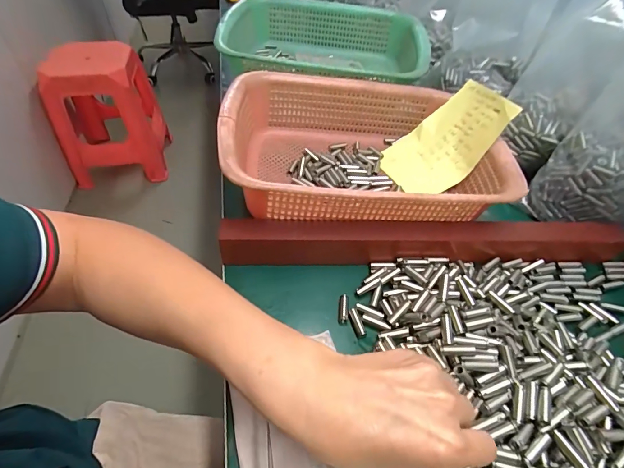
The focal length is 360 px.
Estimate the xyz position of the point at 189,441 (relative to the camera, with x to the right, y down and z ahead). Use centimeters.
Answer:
(-13.5, 22.9, 39.1)

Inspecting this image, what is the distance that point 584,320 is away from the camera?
318 mm

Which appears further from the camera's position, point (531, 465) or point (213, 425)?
point (213, 425)

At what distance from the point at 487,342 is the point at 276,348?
168 millimetres

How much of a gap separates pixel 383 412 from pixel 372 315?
126 millimetres

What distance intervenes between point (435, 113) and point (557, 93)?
142 millimetres

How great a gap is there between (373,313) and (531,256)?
0.589 ft

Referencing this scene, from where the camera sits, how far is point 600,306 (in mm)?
330

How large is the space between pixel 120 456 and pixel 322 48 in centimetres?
65.7

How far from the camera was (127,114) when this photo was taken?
4.394 ft

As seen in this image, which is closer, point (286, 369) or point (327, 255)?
point (286, 369)

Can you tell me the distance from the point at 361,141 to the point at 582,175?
0.25 m

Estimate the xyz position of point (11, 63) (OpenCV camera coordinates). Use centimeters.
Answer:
(-99.7, -56.4, 117.7)

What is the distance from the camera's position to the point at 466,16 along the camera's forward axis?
48.2 centimetres

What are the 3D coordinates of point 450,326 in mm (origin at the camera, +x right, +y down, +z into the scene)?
(110, 73, 283)

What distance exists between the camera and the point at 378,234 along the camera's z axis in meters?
0.33

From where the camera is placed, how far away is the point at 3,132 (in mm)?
1319

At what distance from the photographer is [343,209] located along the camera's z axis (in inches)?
12.99

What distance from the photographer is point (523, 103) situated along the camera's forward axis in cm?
43.3

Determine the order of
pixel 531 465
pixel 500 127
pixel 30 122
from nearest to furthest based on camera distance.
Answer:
1. pixel 531 465
2. pixel 500 127
3. pixel 30 122

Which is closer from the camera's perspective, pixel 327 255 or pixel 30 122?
pixel 327 255

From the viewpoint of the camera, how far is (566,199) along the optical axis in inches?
14.82

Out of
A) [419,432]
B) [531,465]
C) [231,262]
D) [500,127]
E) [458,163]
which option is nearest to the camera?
[419,432]
